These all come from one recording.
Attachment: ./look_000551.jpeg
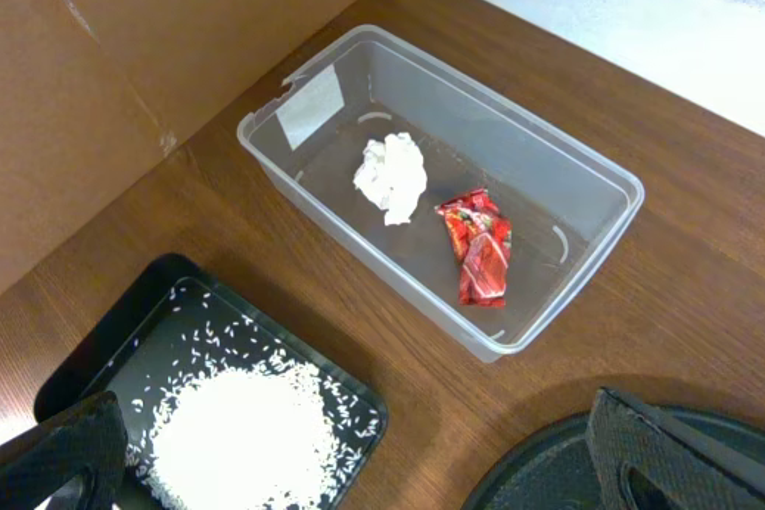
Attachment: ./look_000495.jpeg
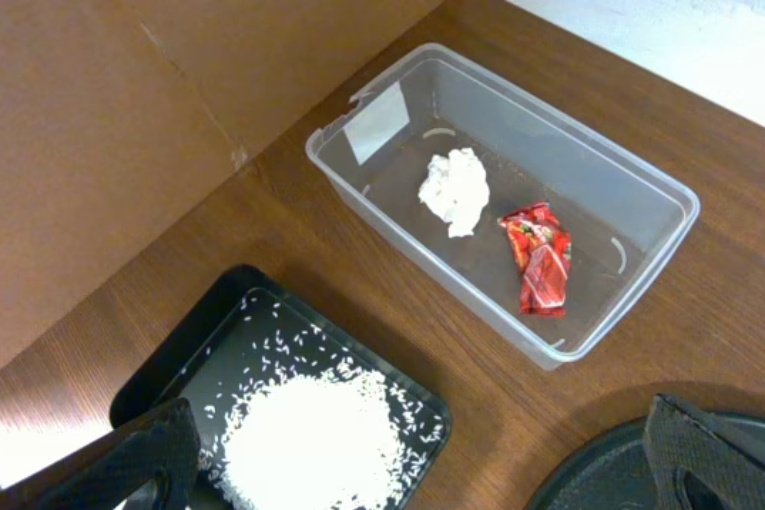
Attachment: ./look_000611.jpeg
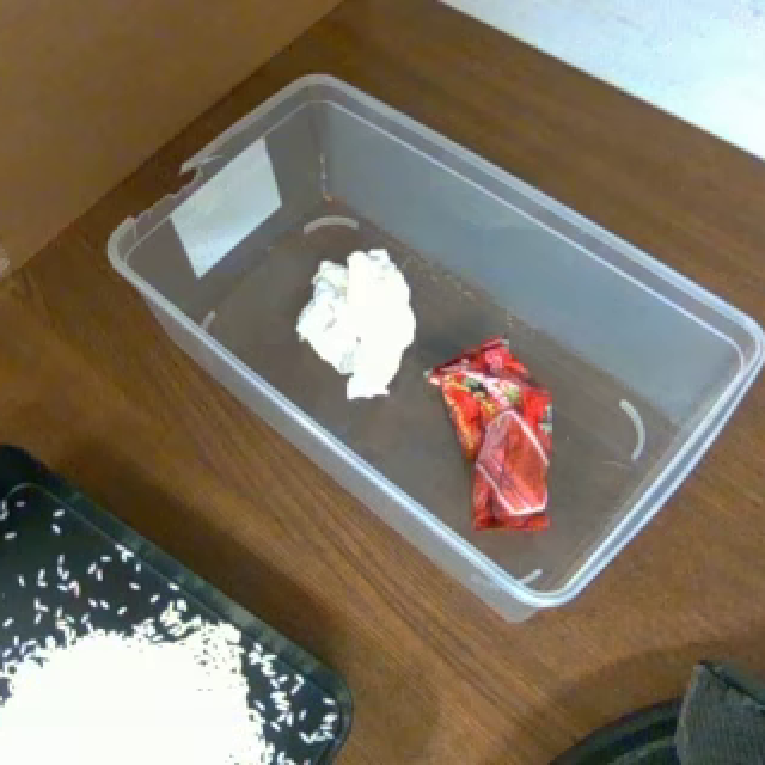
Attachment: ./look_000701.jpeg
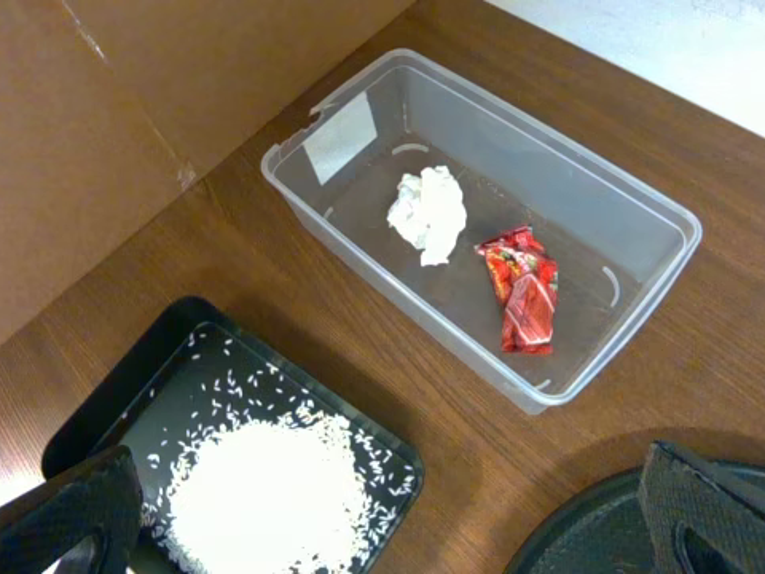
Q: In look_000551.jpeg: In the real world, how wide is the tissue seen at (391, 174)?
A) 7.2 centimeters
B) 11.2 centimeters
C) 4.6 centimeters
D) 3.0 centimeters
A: A
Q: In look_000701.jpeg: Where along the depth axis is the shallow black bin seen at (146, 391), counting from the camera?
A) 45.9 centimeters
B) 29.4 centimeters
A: A
